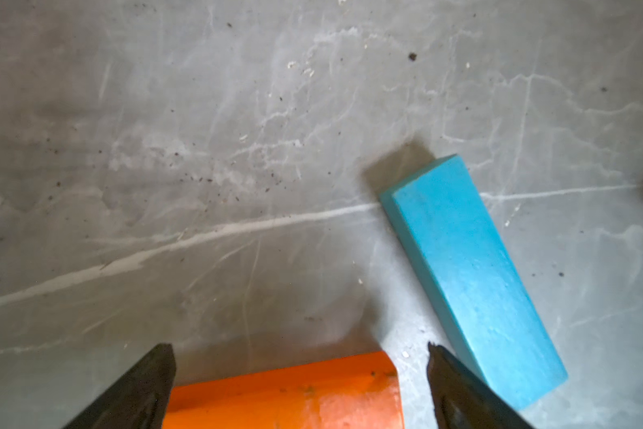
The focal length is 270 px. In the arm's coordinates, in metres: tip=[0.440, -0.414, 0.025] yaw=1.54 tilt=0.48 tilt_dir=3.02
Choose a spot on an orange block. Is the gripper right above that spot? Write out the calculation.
Orange block: at (281, 404)
Spot straight below the gripper: (293, 340)
Gap right in the image ≈ -0.005 m
Gap up in the image ≈ -0.016 m
Image right, in the arm's axes = (cos(yaw), sin(yaw)) = (cos(1.54), sin(1.54)) = (0.031, 1.000)
Image up, in the arm's axes = (-sin(yaw), cos(yaw)) = (-1.000, 0.031)
Move = gap right * image right + gap up * image up = -0.005 * (0.031, 1.000) + (-0.016) * (-1.000, 0.031) = (0.016, -0.005) m
Target = tip + move = (0.440, -0.414) + (0.016, -0.005) = (0.456, -0.419) m
Distance to move = sqrt(0.016^2 + (-0.005)^2) = 0.017 m
Lined up (within 0.02 m)? 0.017 < 0.02, so yes
